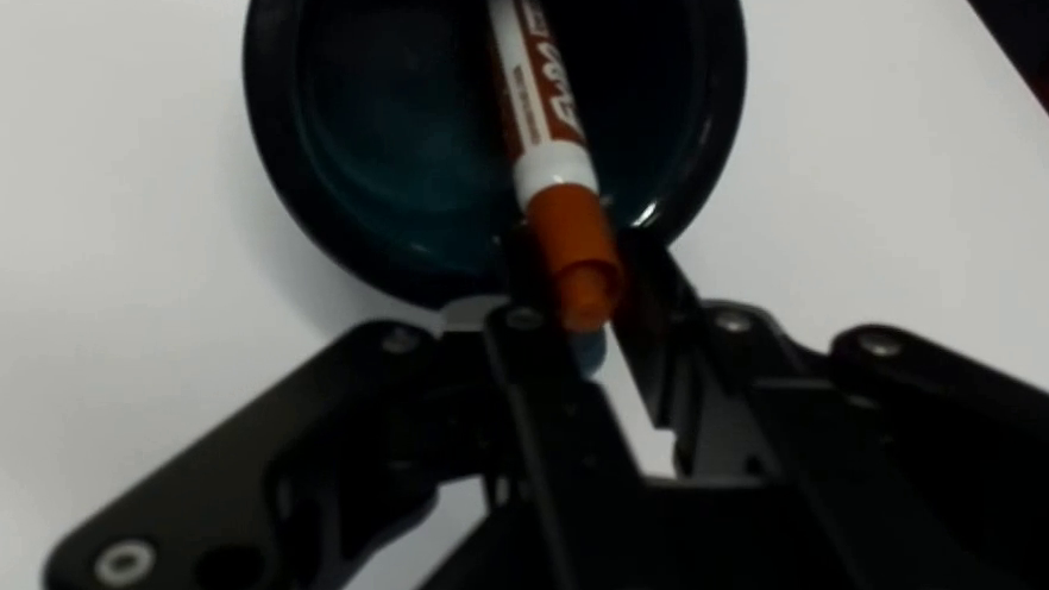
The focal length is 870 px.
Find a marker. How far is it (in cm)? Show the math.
Position in the image: (538, 77)
Endpoints: (512, 169), (586, 147)
Span in pixels = √((586 - 512)² + (169 - 147)²) = 77 px
True span ≈ 1.5 cm
Distance from the camera = focal length · true span / span in pixels = 870 · 1.5 / 77 = 16.9 cm
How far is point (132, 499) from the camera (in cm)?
9.1
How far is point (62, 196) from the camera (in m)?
0.250
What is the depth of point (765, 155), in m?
0.281
